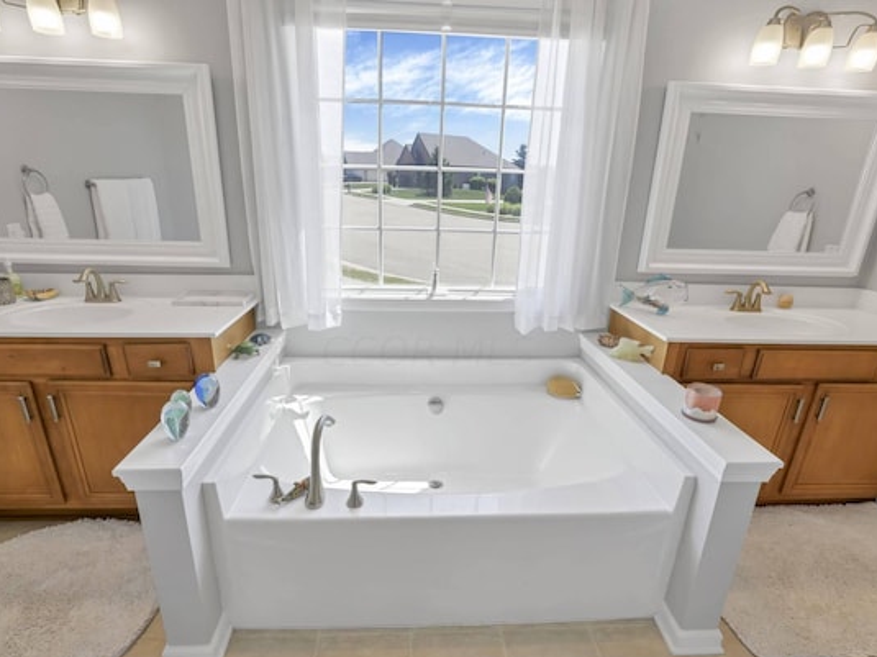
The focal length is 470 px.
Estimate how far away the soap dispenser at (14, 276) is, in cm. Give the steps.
Edge pixels: (6, 260), (21, 296)
Real span ~ 17.6 cm
Span in the image = sqrt((21 - 6)**2 + (296 - 260)**2) = 39 px
Depth = focal length * real span / span in the image = 470 * 17.6 / 39 = 212.1 cm
